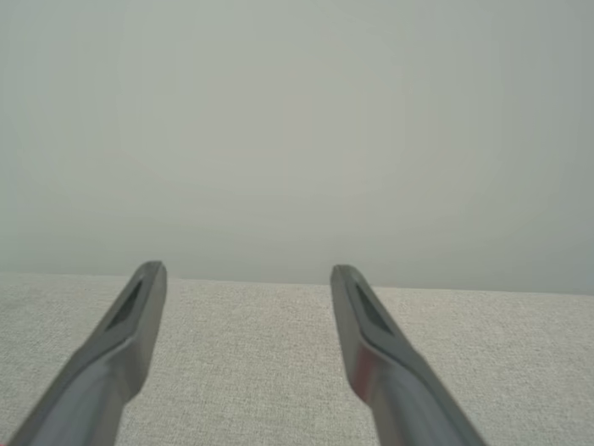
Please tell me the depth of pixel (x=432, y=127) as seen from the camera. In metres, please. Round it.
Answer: 0.57 m.
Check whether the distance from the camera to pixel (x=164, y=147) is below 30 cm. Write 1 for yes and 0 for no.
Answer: 0
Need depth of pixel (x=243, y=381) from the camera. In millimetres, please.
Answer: 310 mm.
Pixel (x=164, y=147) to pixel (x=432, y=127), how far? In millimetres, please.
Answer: 377 mm.
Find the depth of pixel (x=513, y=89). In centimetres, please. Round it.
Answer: 55 cm.
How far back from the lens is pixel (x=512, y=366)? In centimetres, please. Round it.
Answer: 34 cm.
